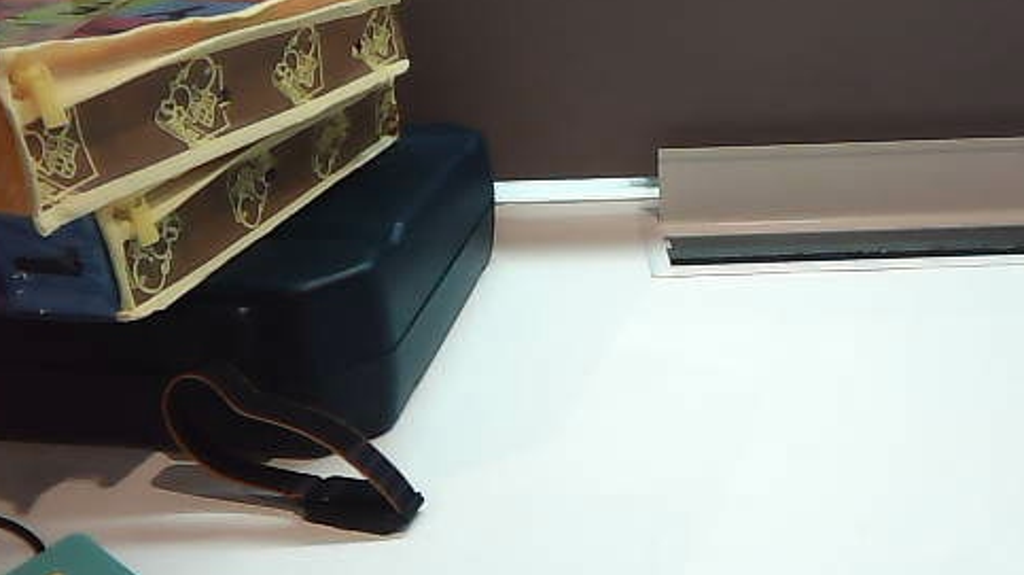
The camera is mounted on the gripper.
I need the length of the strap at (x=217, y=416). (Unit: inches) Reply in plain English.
4.7 in.
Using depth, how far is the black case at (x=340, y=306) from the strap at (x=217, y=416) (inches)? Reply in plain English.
That's roughly 2.8 in.
